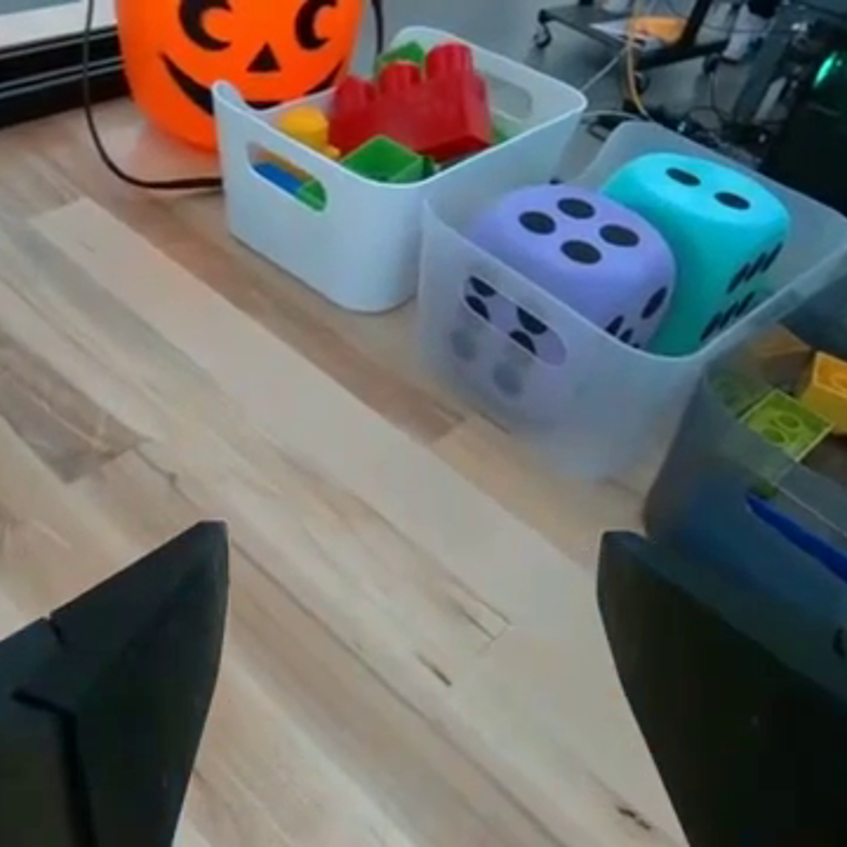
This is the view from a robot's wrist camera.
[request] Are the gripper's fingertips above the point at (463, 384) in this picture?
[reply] No.
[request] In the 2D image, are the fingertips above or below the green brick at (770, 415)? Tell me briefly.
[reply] In the 2D image, the fingertips are below the green brick at (770, 415).
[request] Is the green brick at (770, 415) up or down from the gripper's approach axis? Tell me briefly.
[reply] You'd move down.
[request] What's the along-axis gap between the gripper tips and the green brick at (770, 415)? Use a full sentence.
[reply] The axial distance from the jaws to the green brick at (770, 415) is 25.8cm.
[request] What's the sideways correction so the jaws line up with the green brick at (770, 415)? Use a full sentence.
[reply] The sideways correction needed to align the end effector with the green brick at (770, 415) is 19.9cm right.
